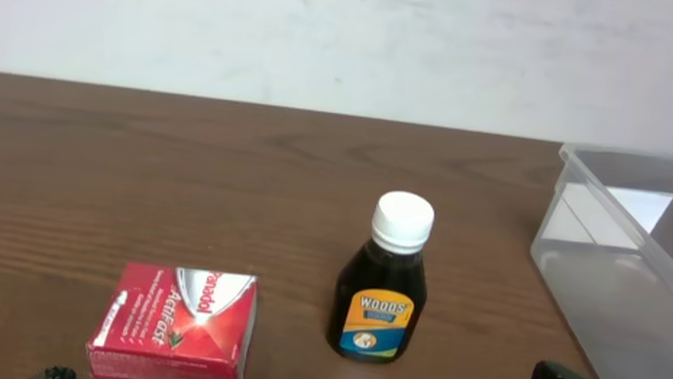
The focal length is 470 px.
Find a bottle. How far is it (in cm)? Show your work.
Location: (381, 294)
Edge pixels: (347, 267), (424, 286)
Size in the image = sqrt((424 - 347)^2 + (286 - 267)^2) = 79 px
Real size: about 4.5 cm
Distance = focal length * real size / size in the image = 470 * 4.5 / 79 = 26.8 cm
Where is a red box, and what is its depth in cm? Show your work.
Location: (168, 343)
Edge pixels: (103, 319), (250, 336)
Size in the image = sqrt((250 - 103)^2 + (336 - 319)^2) = 148 px
Real size: about 8.4 cm
Distance = focal length * real size / size in the image = 470 * 8.4 / 148 = 26.7 cm
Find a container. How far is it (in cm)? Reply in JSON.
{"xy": [641, 250], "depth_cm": 27.5}
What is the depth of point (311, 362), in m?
0.297
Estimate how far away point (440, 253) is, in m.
0.398
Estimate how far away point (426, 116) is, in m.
0.601
